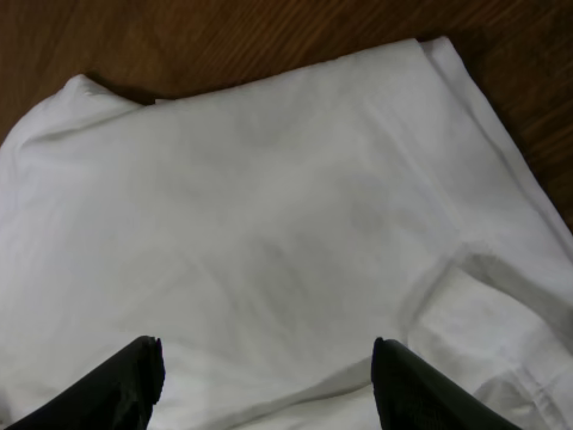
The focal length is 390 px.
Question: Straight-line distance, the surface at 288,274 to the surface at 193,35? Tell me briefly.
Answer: Roughly 12.8 cm.

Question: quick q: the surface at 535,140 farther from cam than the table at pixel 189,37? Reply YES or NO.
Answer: NO

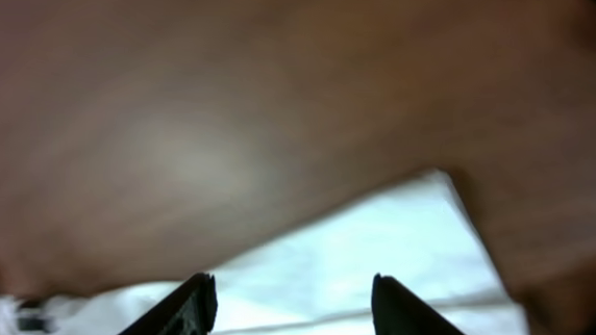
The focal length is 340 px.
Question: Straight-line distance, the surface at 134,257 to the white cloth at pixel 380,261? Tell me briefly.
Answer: Roughly 24.9 cm.

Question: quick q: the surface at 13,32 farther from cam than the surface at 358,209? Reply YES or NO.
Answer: YES

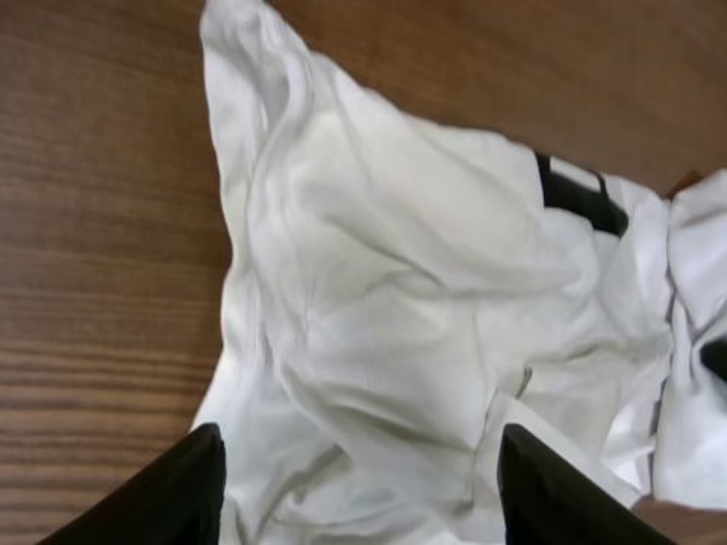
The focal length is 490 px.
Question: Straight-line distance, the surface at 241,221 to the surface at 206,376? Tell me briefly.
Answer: Roughly 6.1 cm.

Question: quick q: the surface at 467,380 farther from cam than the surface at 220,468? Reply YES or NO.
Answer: YES

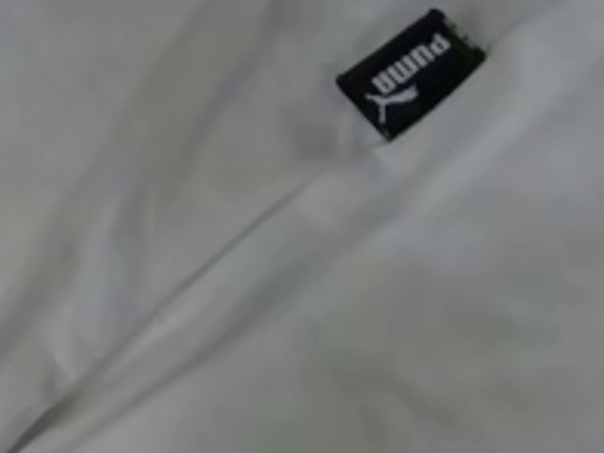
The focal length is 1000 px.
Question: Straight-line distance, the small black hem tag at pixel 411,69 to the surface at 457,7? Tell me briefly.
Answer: Roughly 1.4 cm.

